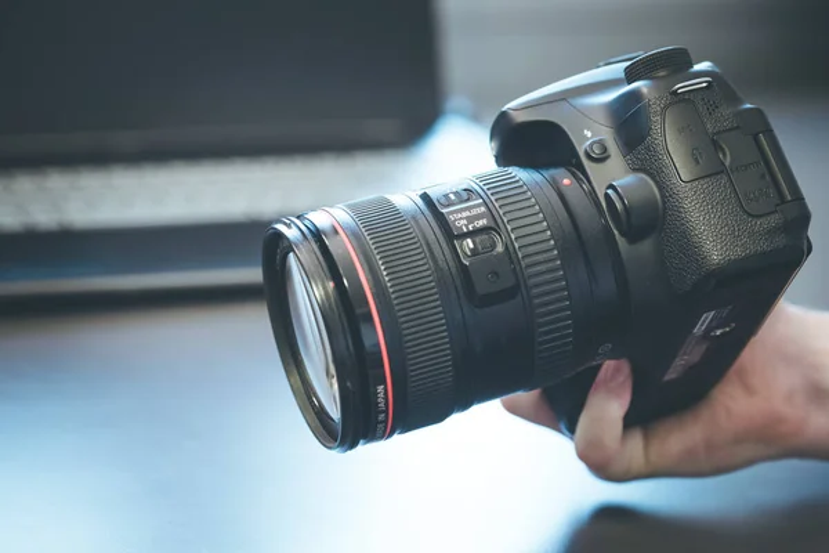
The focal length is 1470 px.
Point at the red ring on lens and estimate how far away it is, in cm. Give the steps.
Location: (375, 314)
Endpoints: (330, 212), (388, 433)
Size in the image = √((388 - 330)² + (433 - 212)²) = 228 px
Physical size ≈ 7.9 cm
Depth = focal length · physical size / size in the image = 1470 · 7.9 / 228 = 50.9 cm
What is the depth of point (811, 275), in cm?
73.7
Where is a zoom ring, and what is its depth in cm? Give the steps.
Location: (412, 307)
Endpoints: (382, 197), (442, 418)
Size in the image = √((442 - 382)² + (418 - 197)²) = 229 px
Physical size ≈ 8.1 cm
Depth = focal length · physical size / size in the image = 1470 · 8.1 / 229 = 52.0 cm
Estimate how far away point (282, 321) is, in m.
0.566
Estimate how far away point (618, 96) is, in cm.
54.1
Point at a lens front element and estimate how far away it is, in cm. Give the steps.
Location: (311, 339)
Endpoints: (289, 253), (335, 420)
Size in the image = √((335 - 289)² + (420 - 253)²) = 173 px
Physical size ≈ 6.5 cm
Depth = focal length · physical size / size in the image = 1470 · 6.5 / 173 = 55.2 cm
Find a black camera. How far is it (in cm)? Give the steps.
Location: (549, 259)
Endpoints: (283, 358), (789, 172)
Size in the image = √((789 - 283)² + (358 - 172)²) = 539 px
Physical size ≈ 19.3 cm
Depth = focal length · physical size / size in the image = 1470 · 19.3 / 539 = 52.6 cm
